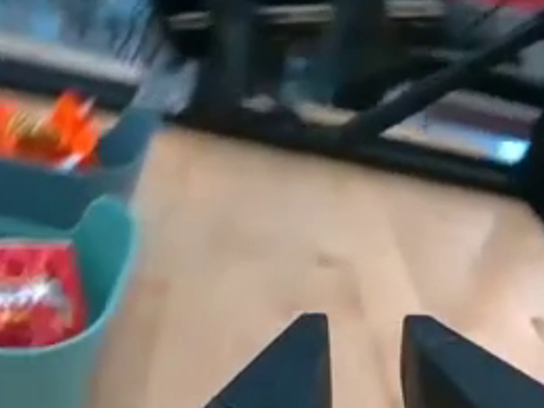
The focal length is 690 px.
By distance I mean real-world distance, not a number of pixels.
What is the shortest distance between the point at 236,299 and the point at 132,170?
11.2 centimetres

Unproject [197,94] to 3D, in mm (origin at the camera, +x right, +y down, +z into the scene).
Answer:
(-76, -114, 727)

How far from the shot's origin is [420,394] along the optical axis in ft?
0.306

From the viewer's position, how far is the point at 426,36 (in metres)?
0.415

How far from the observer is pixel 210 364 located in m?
0.398

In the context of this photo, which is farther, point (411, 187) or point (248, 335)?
point (411, 187)

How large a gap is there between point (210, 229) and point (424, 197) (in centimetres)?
26.9

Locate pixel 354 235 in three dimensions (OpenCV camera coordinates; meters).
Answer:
(0.072, 0.028, 0.590)

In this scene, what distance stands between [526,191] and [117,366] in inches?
21.74

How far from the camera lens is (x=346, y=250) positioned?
0.561 m

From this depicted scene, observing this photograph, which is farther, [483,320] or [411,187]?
[411,187]

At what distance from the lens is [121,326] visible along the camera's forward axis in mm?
411

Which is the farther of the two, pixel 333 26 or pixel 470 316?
pixel 470 316

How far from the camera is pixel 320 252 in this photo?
1.797 ft

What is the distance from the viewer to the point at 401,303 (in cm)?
50.7

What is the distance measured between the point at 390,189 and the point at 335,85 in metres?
0.335

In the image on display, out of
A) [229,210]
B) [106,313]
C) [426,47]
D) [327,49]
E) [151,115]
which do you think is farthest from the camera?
[229,210]

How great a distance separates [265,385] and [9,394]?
224 millimetres

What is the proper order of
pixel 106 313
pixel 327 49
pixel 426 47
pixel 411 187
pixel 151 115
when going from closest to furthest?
pixel 106 313, pixel 327 49, pixel 426 47, pixel 151 115, pixel 411 187

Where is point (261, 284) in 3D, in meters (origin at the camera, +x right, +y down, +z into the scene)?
(-0.007, 0.057, 0.489)

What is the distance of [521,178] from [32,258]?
1.915 feet

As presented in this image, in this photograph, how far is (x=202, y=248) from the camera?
1.684 feet

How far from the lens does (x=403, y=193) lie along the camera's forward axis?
2.307 feet
